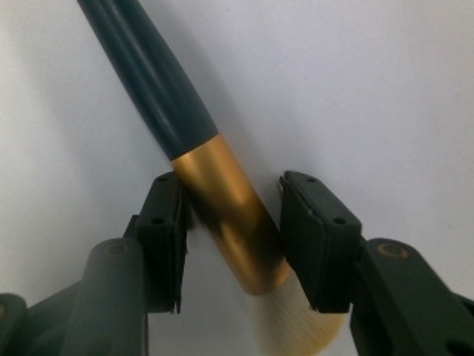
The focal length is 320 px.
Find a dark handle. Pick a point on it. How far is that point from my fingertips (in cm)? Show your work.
Where the fingertips would meet: at (230, 196), depth ≈ 11.2 cm
Dark handle: at (151, 76), depth ≈ 7.5 cm
Forward = object depth - fingertip depth = 7.5 - 11.2 = -3.7 cm
Right of the fingertips ≈ -2.1 cm
Down from the fingertips ≈ -3.0 cm
Distance = sqrt(forward^2 + right^2 + down^2) = sqrt((-3.7)^2 + (-2.1)^2 + (-3.0)^2) = 5.2 cm
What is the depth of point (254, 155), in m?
0.10
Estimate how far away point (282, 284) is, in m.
0.09
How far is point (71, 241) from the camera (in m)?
0.11
